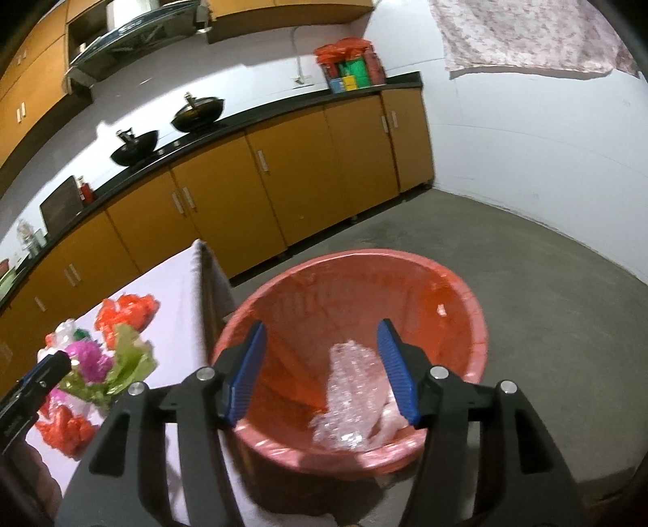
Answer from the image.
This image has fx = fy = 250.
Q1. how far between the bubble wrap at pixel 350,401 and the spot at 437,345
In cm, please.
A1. Just about 13.2 centimeters.

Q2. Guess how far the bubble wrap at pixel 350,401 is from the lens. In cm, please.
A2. Estimated at 28.8 centimeters.

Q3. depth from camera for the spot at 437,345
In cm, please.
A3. About 26.3 centimeters.

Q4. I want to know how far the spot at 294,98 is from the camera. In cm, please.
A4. It's 146.2 centimeters away.

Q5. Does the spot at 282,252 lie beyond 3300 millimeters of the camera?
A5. No.

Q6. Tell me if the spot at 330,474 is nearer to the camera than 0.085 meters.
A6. No.

